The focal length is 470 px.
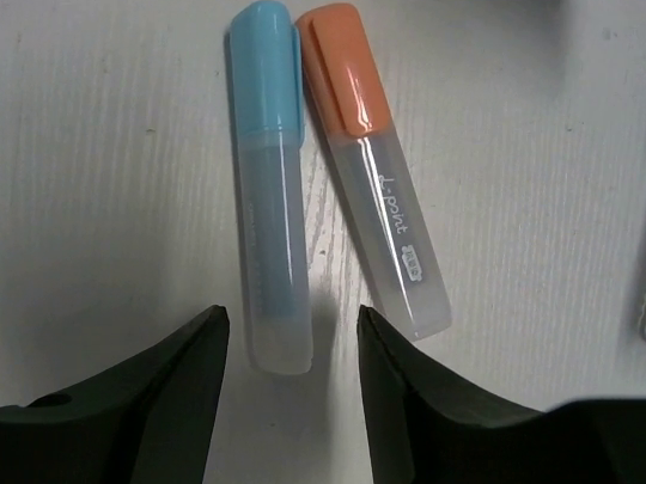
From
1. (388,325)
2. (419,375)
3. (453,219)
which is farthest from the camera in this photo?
(453,219)

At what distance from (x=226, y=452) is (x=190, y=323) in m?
0.063

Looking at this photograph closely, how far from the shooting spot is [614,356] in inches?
7.57

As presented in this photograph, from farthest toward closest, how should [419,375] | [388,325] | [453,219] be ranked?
[453,219], [388,325], [419,375]

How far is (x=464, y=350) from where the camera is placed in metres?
0.179

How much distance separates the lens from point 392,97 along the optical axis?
17.4 centimetres

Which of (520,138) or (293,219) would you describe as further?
(520,138)

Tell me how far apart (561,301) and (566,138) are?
6.5 cm

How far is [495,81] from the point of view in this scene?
18.2cm

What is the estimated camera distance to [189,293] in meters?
0.159

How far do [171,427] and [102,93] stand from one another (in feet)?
0.379

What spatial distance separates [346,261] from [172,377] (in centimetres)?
9.0

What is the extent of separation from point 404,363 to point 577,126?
0.143 meters

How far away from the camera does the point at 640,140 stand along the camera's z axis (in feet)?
0.638

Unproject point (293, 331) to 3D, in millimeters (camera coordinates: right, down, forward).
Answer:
(-9, 29, 149)

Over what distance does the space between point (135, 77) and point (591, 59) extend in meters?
0.173

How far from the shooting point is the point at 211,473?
0.525 feet

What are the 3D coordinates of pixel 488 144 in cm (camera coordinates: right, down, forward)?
(6.3, -3.7, 18.1)

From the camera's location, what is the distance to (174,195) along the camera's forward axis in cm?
15.8

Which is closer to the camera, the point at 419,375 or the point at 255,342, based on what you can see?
the point at 419,375

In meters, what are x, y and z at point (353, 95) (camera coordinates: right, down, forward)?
(0.010, -0.047, 0.154)

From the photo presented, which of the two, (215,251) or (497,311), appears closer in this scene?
(215,251)

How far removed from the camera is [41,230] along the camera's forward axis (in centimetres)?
15.0
